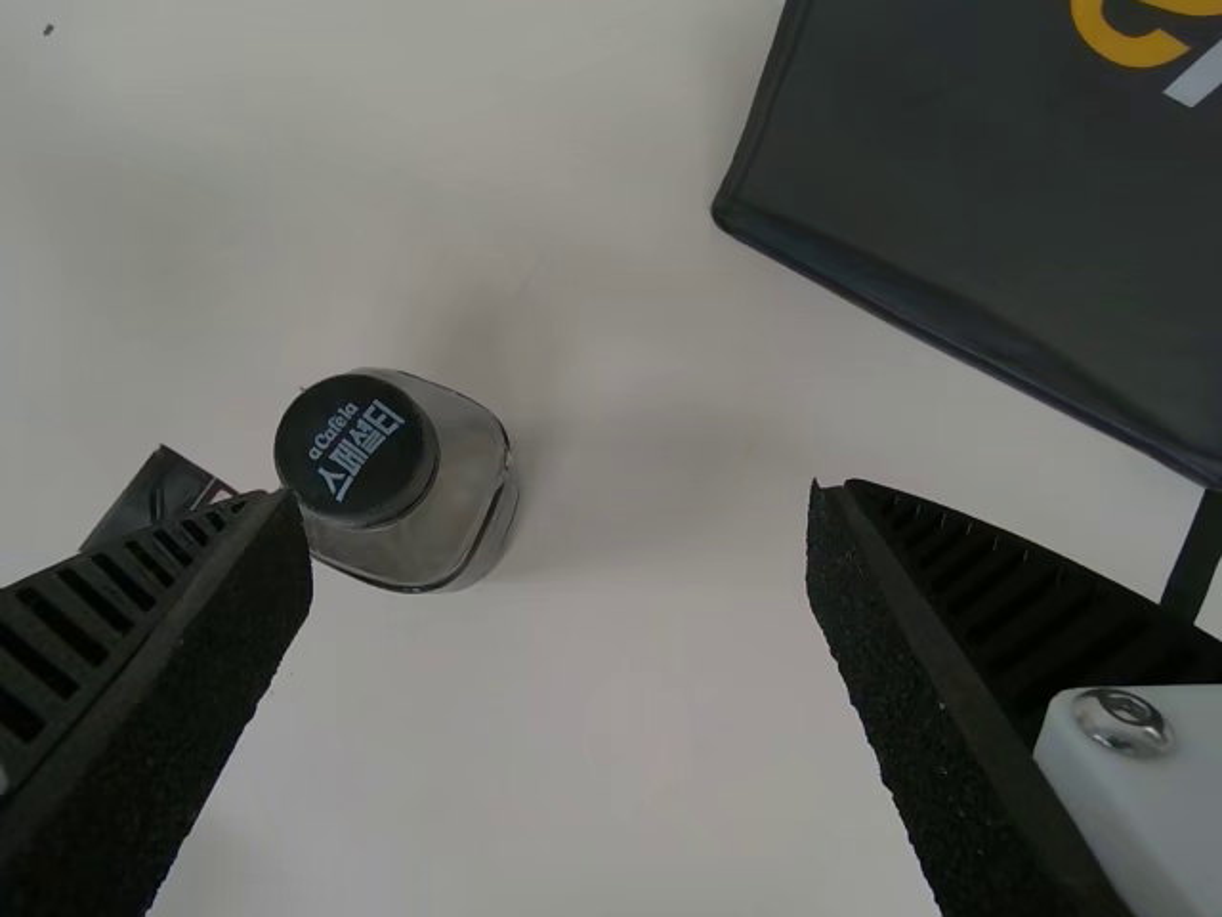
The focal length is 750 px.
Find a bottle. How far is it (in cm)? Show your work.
Location: (455, 501)
Opposite edges: (361, 579), (427, 381)
Apparent size = √((427 − 361)² + (579 − 381)²) = 209 px
True size ≈ 6.4 cm
Distance from the camera = focal length × true size ÷ apparent size = 750 × 6.4 ÷ 209 = 23.0 cm
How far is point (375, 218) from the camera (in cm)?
38.3
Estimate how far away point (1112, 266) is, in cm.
27.2
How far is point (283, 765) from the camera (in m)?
0.330
